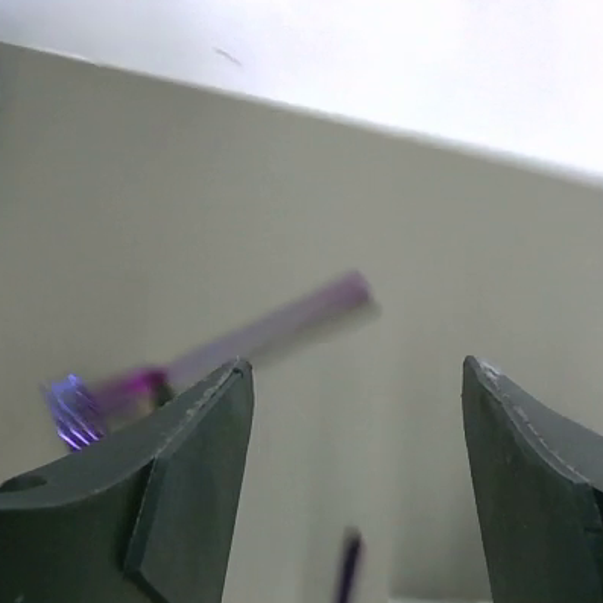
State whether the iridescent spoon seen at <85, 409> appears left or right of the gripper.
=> For the iridescent spoon seen at <85, 409>, it's left.
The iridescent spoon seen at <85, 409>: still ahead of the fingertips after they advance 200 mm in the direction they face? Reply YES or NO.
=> NO
